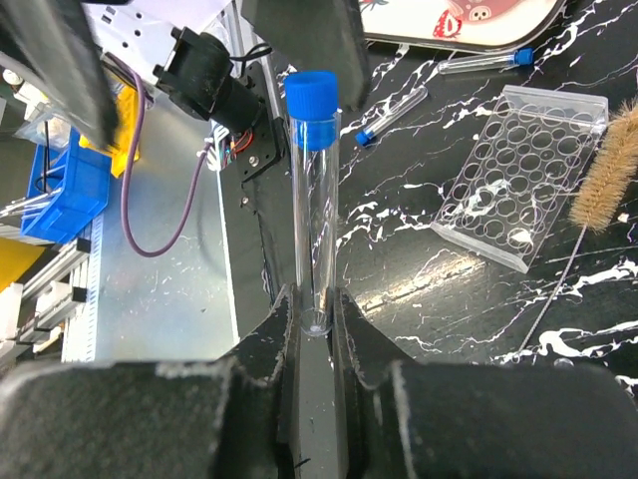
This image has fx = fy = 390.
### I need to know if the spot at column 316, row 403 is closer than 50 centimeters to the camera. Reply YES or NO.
YES.

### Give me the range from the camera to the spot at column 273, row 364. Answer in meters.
0.077 meters, roughly.

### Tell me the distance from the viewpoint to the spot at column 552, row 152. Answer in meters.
Somewhere near 0.310 meters.

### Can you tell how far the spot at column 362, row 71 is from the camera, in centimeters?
Looks like 11.9 centimeters.

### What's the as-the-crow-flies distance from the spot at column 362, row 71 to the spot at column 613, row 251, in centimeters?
Around 25.3 centimeters.

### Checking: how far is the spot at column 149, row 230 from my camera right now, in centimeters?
It's 65.4 centimeters away.

